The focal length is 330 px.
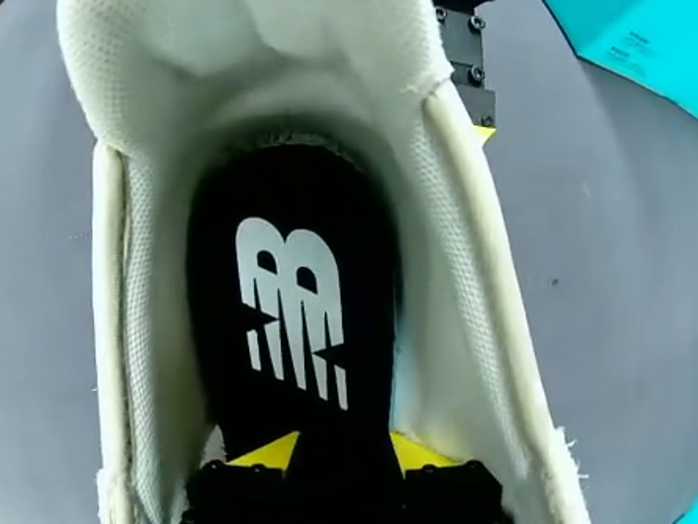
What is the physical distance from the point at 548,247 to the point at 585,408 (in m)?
0.090

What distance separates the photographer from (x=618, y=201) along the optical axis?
141 mm

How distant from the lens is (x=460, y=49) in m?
0.088

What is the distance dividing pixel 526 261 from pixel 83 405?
22.9 centimetres

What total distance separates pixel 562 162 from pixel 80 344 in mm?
260

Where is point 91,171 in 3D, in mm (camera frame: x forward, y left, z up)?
(128, 131, 53)

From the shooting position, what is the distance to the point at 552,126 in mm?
143

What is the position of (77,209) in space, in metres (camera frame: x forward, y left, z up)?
(0.126, 0.137, 0.034)

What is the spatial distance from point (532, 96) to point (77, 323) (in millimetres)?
262

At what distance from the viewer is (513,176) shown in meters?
0.138

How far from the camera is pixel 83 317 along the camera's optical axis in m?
0.121

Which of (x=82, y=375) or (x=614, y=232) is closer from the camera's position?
(x=82, y=375)

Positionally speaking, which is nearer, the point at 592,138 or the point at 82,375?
the point at 82,375

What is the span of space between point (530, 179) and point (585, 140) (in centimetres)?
5.8

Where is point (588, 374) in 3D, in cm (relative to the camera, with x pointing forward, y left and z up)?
(13.1, -12.6, -5.3)

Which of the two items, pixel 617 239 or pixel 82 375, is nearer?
pixel 82 375

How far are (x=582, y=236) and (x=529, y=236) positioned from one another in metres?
0.036

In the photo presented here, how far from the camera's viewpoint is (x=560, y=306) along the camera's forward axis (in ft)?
0.437

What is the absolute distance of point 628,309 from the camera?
0.446 feet

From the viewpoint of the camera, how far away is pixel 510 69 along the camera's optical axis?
0.145 meters

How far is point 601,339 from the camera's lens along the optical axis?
133 millimetres
